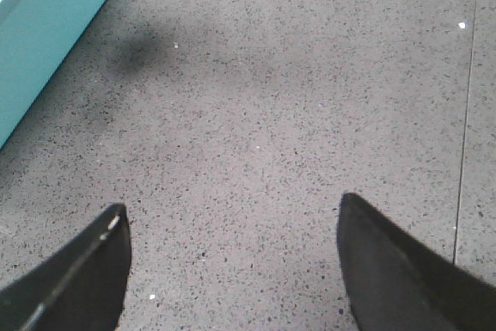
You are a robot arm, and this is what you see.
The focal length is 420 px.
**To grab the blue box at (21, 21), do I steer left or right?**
left

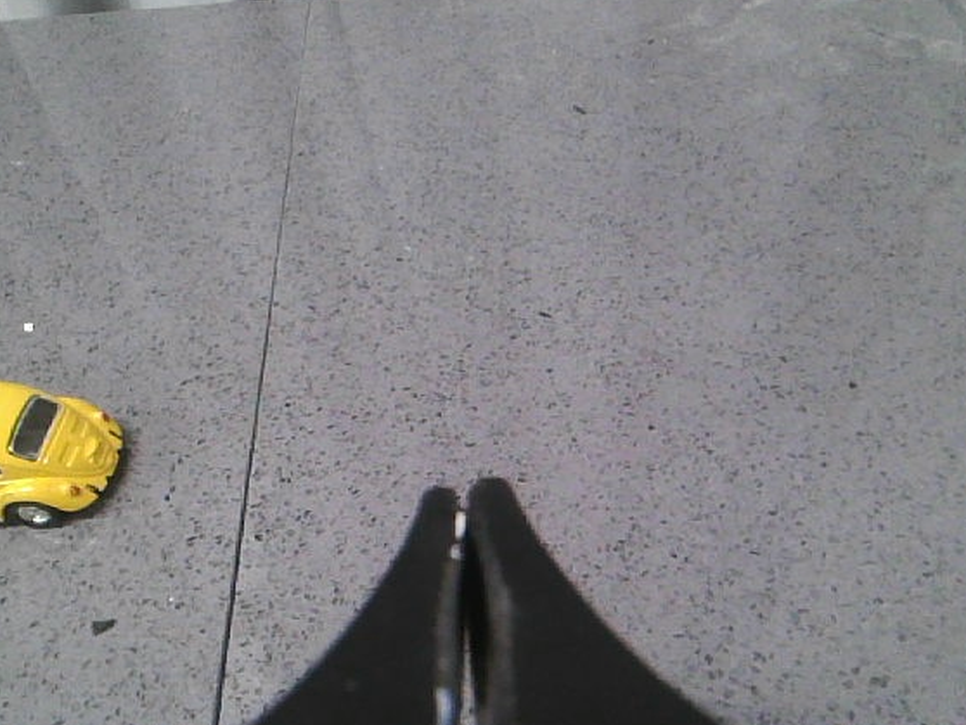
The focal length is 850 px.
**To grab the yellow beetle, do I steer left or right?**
left

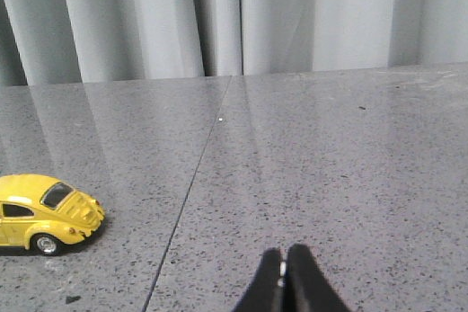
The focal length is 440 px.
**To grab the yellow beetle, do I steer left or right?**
left

